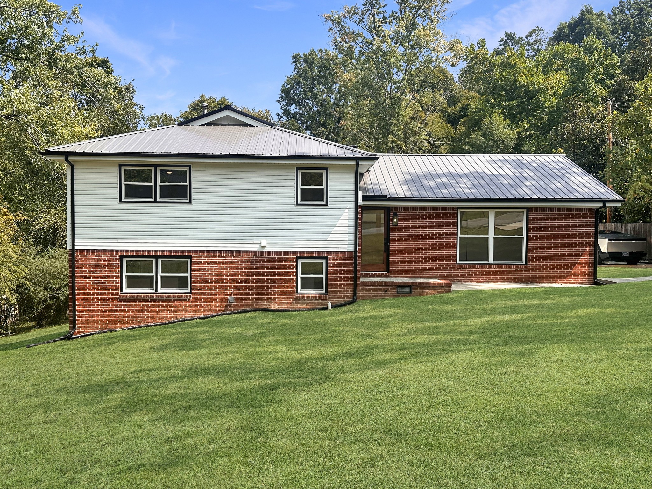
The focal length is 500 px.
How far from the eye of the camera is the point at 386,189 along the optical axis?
15523 millimetres

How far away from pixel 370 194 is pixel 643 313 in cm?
774

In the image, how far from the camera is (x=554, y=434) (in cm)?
462

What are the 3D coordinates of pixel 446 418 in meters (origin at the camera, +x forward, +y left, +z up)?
(5.13, -1.23, -1.77)

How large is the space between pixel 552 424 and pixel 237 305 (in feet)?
32.8

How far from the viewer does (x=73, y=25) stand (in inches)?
1008

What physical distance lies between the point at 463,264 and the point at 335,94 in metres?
41.8

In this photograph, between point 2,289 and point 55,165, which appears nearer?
point 2,289

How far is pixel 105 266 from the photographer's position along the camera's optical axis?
1345cm

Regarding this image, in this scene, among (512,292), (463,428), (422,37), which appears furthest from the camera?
(422,37)

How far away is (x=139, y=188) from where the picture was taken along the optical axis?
13.5 m

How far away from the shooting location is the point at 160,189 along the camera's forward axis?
13.6m

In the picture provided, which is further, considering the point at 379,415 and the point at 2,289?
the point at 2,289

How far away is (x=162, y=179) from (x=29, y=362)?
5655mm

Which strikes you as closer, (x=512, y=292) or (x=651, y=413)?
(x=651, y=413)

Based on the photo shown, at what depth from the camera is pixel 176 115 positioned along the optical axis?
49062 millimetres

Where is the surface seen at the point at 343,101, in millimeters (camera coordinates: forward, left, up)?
(52812, -1854, 15050)

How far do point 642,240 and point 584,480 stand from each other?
73.3ft

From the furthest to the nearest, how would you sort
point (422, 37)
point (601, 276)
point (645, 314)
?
point (422, 37)
point (601, 276)
point (645, 314)

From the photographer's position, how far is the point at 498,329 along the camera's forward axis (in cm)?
906

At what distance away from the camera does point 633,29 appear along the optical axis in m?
58.6

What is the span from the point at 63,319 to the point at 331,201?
1193cm

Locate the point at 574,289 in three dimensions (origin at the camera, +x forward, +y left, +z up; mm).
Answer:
(13617, -6715, -1210)
